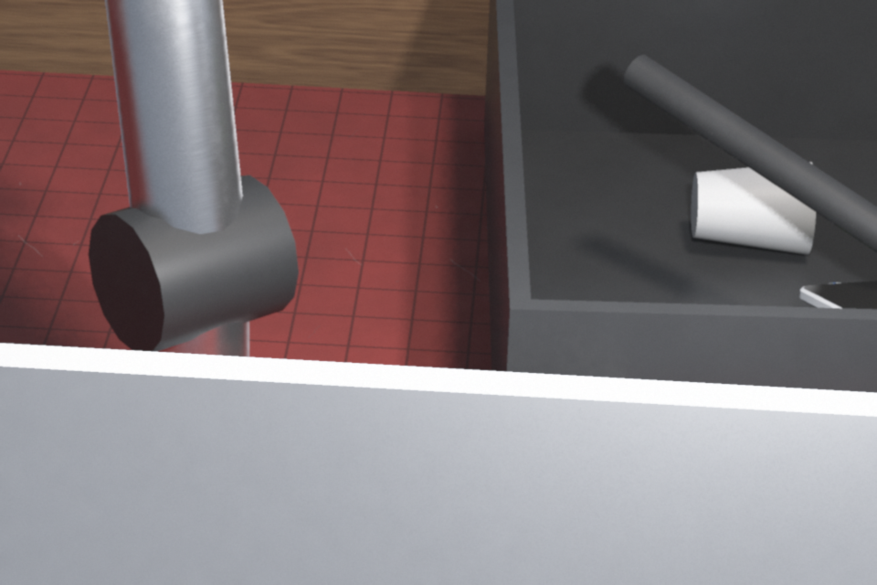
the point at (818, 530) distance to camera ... 1.26 metres.
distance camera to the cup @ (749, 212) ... 1.92 metres.
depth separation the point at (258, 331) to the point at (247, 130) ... 0.28 metres.
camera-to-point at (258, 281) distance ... 1.59 metres.
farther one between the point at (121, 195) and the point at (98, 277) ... The point at (121, 195).
